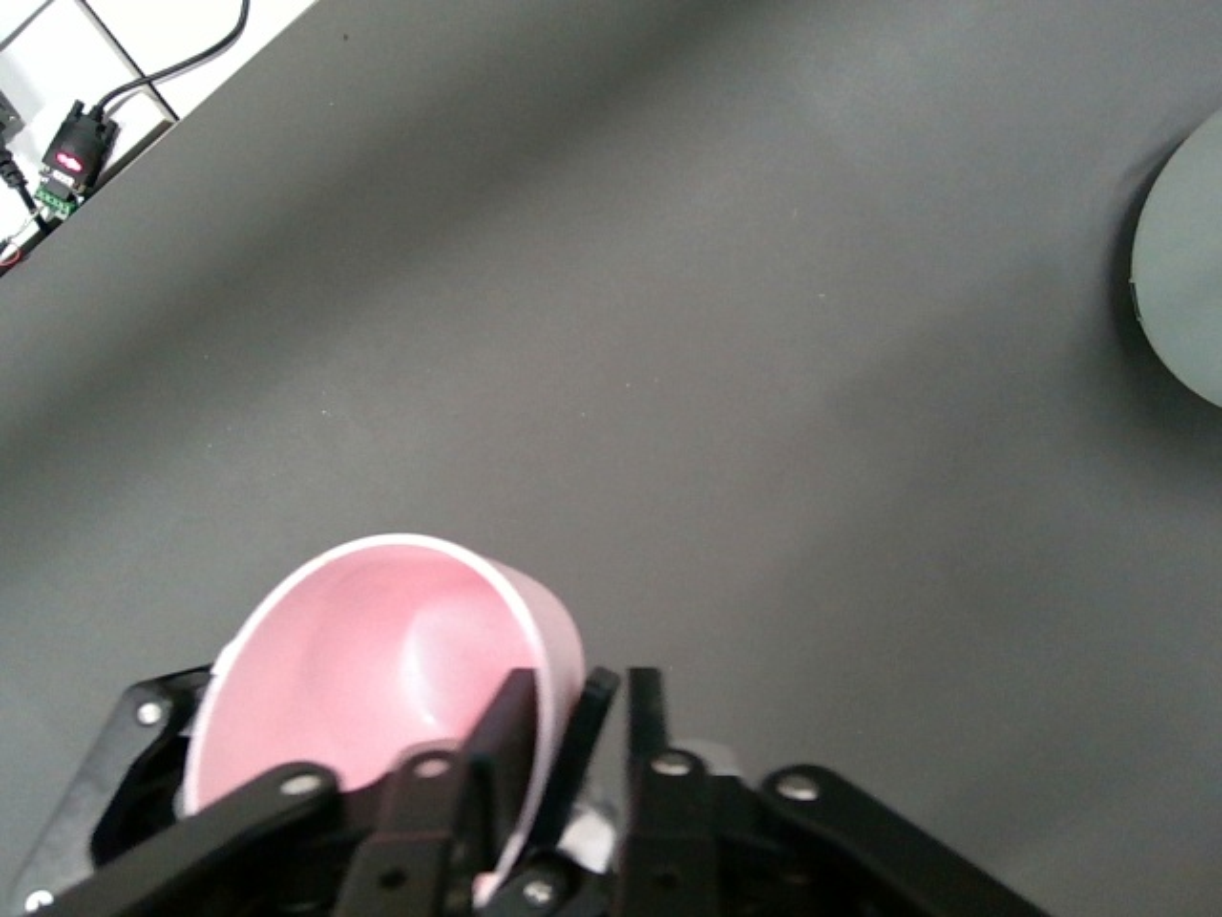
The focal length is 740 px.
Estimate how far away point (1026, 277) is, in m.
0.561
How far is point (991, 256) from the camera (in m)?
0.560
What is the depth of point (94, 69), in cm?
57.1
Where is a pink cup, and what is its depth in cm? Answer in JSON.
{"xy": [379, 650], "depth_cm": 19.7}
